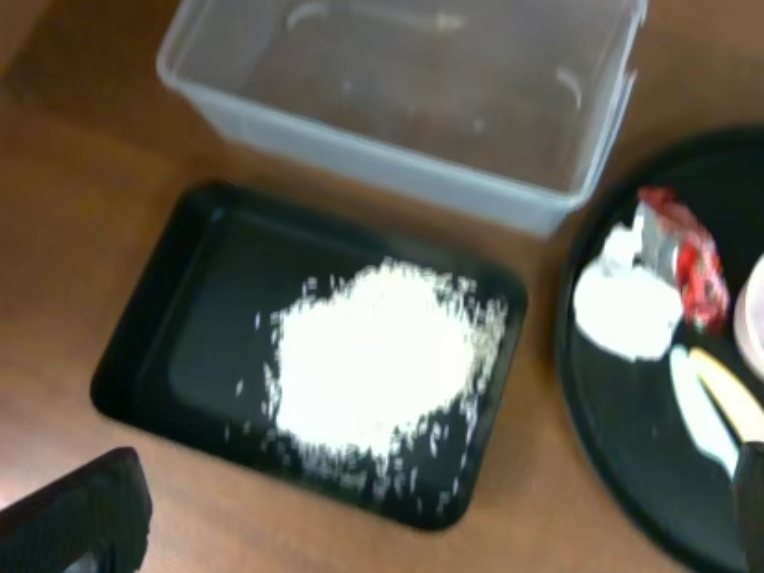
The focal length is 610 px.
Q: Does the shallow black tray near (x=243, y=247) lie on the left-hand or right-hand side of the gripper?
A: left
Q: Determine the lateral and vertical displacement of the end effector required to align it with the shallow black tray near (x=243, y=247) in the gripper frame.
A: 15.8 cm left, 12.5 cm down
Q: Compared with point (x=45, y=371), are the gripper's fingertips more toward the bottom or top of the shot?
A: bottom
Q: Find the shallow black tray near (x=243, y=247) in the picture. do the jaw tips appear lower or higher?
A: lower
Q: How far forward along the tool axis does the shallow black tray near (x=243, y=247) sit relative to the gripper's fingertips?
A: about 36.1 cm
